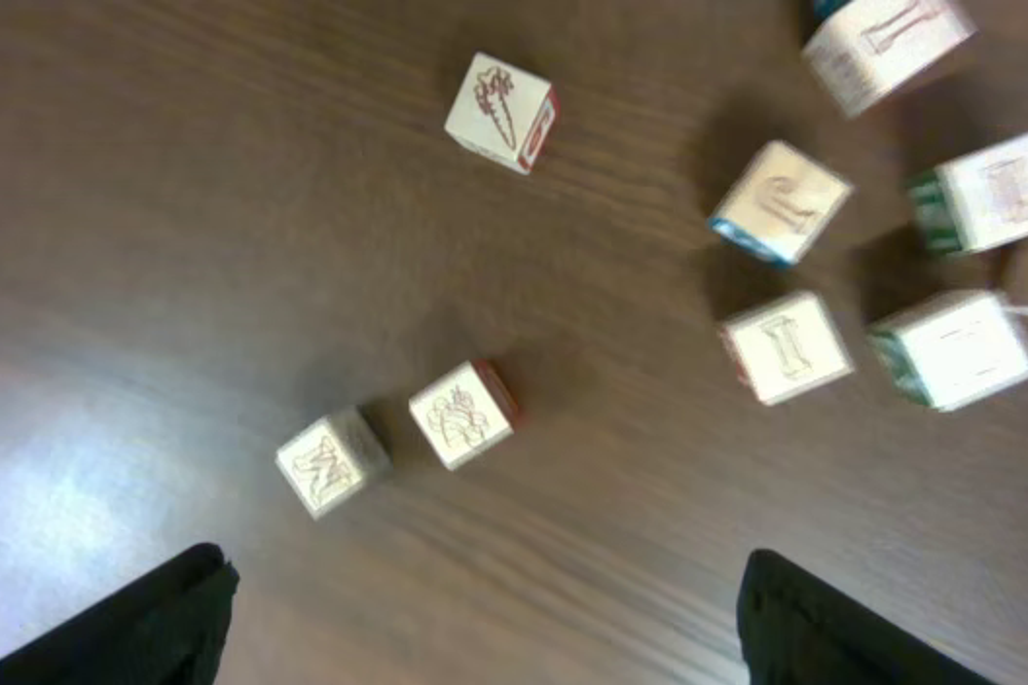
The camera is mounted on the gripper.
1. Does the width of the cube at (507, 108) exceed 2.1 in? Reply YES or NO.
NO.
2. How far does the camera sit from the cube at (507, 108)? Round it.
23 cm.
